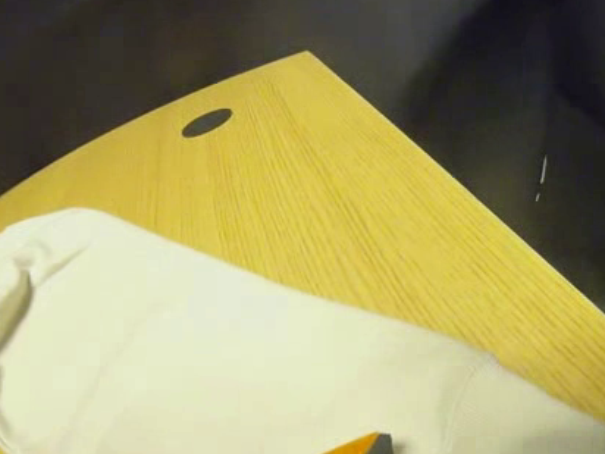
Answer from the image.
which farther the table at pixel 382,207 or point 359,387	table at pixel 382,207
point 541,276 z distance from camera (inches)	6.7
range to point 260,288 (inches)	9.0
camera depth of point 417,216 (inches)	9.0
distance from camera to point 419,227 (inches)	8.7
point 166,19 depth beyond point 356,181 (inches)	9.8
